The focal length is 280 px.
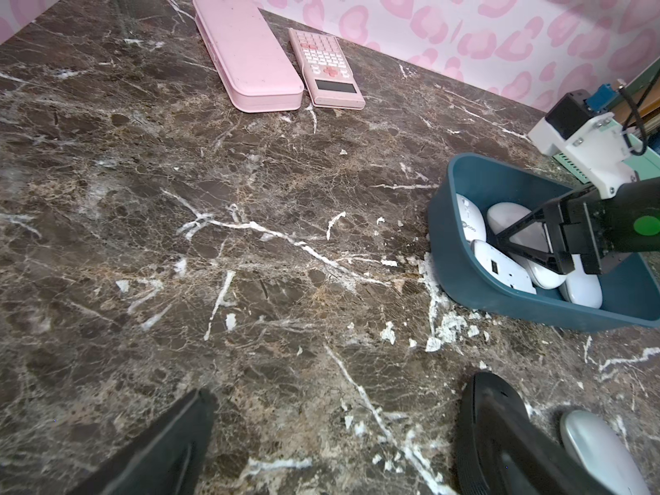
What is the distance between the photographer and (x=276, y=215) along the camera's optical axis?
0.280m

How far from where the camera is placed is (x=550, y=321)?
0.907ft

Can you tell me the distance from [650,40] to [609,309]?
0.583 metres

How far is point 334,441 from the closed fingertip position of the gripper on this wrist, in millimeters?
130

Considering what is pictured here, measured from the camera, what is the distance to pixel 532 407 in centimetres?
24.7

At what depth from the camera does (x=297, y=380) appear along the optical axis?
21.2 centimetres

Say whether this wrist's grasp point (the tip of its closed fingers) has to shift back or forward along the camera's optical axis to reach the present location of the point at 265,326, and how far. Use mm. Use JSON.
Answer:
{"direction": "forward", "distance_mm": 131}

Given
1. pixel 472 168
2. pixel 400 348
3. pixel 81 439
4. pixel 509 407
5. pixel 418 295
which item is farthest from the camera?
pixel 472 168

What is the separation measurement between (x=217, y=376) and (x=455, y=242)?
0.721ft

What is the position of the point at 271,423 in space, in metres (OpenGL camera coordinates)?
(-0.040, -0.115, -0.195)

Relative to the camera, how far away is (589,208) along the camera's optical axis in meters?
0.221

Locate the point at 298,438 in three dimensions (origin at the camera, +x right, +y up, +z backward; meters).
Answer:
(-0.022, -0.125, -0.194)

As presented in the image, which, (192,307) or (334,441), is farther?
(192,307)

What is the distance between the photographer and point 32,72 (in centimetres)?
29.3

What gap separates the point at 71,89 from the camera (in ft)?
0.967

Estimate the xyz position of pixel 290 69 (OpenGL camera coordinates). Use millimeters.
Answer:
(-50, 213, -357)

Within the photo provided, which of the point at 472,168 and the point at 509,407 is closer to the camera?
the point at 509,407

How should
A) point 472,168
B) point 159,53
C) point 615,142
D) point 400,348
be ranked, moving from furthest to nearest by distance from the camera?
point 615,142
point 159,53
point 472,168
point 400,348

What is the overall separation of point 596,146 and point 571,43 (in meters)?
0.246

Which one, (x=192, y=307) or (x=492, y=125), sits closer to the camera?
(x=192, y=307)

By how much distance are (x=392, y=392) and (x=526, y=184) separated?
11.23 inches

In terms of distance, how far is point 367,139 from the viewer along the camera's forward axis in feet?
1.242

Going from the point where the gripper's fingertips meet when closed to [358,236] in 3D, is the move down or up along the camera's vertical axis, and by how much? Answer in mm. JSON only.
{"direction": "up", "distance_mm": 61}

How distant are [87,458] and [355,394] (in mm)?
168

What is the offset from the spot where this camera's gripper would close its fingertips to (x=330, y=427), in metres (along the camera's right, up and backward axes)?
(-0.004, -0.072, -0.107)

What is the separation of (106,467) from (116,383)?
15.4cm

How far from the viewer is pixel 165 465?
2.79 inches
